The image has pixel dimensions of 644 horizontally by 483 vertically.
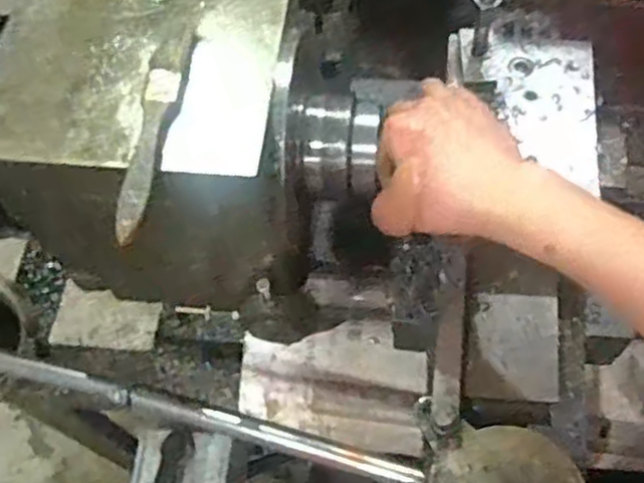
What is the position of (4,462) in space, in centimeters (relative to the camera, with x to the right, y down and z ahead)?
(-60.0, 42.4, 142.4)

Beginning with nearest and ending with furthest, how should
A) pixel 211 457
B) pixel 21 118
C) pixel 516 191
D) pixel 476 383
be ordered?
pixel 516 191, pixel 21 118, pixel 476 383, pixel 211 457

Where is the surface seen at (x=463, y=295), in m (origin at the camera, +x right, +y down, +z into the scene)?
(0.100, 0.038, 0.502)

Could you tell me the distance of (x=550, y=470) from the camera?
0.447 meters

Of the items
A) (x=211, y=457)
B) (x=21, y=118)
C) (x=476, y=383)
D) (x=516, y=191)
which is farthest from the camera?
(x=211, y=457)

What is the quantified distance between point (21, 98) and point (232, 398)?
336 mm

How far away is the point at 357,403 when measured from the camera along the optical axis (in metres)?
0.650

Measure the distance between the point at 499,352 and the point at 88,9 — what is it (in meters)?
0.353

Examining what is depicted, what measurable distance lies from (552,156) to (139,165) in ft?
0.956

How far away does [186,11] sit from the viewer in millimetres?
475

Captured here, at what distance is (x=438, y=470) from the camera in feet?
1.508

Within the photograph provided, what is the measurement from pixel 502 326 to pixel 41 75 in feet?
1.111

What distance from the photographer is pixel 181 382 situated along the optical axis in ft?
2.268

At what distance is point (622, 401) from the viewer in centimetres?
61.2

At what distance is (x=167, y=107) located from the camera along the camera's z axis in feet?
1.440

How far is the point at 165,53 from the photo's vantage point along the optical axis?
45.7cm

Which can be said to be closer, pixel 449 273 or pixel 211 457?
pixel 449 273

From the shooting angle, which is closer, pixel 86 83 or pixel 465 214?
pixel 465 214

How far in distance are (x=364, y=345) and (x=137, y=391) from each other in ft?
0.683

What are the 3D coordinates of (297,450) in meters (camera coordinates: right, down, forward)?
(-0.016, 0.142, 0.488)

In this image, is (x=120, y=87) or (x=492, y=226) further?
(x=120, y=87)

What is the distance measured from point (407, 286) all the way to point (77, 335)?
3.538 ft

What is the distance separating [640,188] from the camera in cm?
59.7
